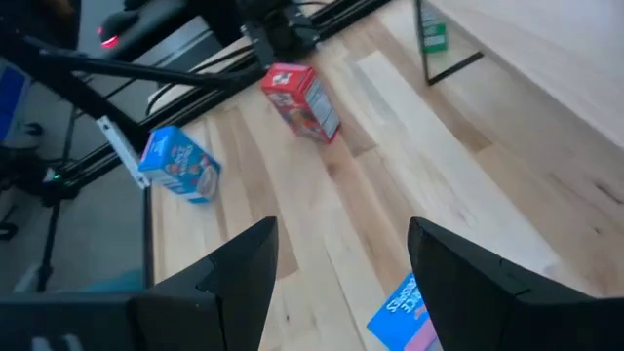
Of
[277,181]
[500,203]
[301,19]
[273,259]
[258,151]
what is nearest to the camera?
[273,259]

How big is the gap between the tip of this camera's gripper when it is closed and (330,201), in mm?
342

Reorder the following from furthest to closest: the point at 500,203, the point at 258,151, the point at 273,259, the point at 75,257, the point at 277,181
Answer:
the point at 75,257, the point at 258,151, the point at 277,181, the point at 500,203, the point at 273,259

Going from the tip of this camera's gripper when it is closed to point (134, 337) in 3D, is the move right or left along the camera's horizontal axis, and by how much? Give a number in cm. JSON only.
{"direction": "left", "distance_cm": 3.1}

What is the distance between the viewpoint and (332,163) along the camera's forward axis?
480 millimetres

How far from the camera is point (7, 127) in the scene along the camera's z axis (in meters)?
2.696

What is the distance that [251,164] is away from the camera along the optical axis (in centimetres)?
54.4

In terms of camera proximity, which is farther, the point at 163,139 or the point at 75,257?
the point at 75,257

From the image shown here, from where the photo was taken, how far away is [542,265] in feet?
1.041

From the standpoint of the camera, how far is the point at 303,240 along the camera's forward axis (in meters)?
0.436

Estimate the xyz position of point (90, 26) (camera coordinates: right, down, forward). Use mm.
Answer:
(-744, -496, 1025)

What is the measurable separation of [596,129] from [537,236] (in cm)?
15.1

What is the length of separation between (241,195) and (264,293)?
1.457ft

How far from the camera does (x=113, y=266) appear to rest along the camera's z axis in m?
1.780

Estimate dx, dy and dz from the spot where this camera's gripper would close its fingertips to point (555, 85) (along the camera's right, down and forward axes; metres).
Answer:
(0.180, -0.092, 0.139)

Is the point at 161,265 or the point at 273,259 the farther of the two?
the point at 161,265

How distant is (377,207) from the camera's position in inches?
16.47

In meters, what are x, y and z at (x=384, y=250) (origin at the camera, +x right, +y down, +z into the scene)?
(0.085, 0.089, 0.387)

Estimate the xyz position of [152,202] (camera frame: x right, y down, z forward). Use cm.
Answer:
(-30.9, 4.7, 59.3)

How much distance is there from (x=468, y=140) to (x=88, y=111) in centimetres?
65.9

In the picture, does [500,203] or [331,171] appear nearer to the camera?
[500,203]

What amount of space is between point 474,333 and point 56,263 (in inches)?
102.76

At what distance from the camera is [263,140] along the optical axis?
0.561m

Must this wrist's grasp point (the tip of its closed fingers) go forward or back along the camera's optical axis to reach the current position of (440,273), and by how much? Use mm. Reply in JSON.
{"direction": "back", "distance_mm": 26}

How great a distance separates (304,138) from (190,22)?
64.7 centimetres

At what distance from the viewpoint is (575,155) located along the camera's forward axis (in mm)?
355

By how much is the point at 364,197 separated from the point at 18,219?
3118 millimetres
